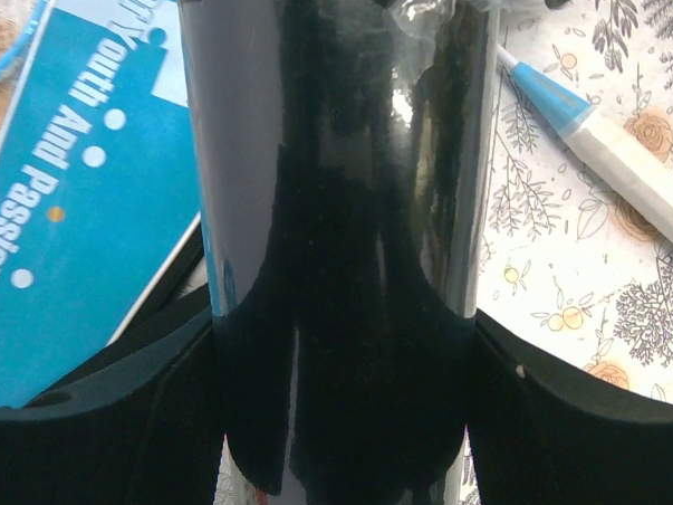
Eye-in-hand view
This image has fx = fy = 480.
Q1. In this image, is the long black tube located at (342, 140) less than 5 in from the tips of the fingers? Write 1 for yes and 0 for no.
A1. 1

